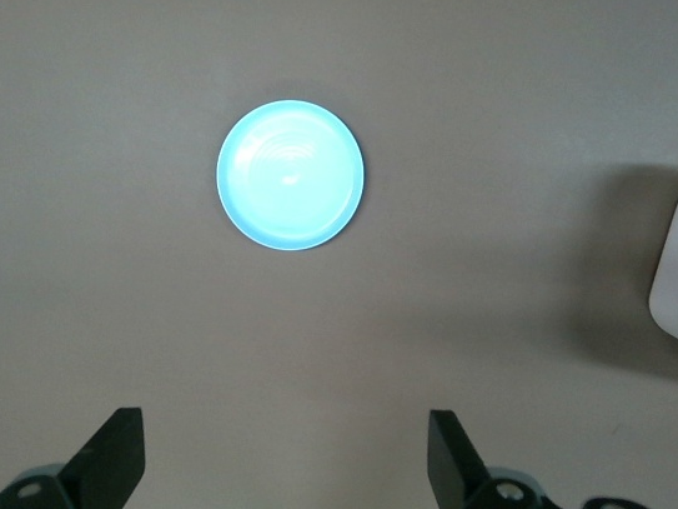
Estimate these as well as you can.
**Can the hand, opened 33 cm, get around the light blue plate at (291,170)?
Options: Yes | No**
Yes

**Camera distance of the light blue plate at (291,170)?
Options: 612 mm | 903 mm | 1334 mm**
612 mm

